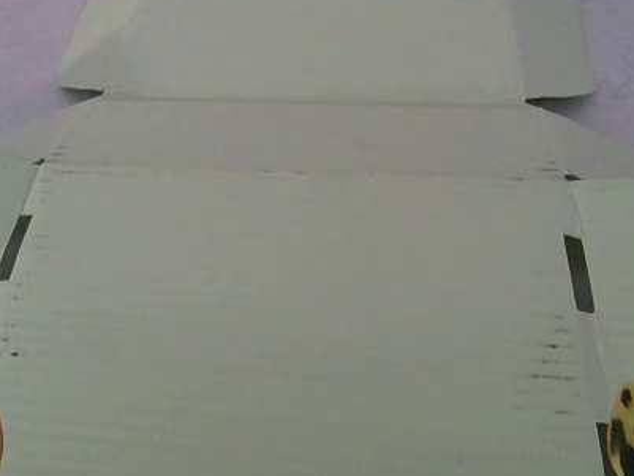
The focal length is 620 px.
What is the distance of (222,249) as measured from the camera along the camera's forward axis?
161 mm

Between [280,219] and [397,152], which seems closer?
[280,219]

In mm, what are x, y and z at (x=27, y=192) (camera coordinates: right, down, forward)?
(-81, -13, 171)

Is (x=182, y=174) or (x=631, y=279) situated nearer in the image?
(x=631, y=279)

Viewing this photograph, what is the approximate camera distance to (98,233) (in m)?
0.164

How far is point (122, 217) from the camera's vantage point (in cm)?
16.7

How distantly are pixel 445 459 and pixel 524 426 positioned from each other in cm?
1.8

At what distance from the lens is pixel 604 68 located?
0.227m

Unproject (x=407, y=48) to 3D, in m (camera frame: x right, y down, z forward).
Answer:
(0.031, -0.065, 0.210)

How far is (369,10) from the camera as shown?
0.220m

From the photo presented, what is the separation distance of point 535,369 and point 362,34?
128 millimetres

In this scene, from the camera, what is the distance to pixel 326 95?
20.3 cm

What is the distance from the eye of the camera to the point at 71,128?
19.3cm

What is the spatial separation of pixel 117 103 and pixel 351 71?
80mm

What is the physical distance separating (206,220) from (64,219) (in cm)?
3.9

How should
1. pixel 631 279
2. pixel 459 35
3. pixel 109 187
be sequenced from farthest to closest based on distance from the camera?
1. pixel 459 35
2. pixel 109 187
3. pixel 631 279

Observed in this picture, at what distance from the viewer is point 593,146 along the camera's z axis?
0.198 meters

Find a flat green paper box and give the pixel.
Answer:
(302, 294)
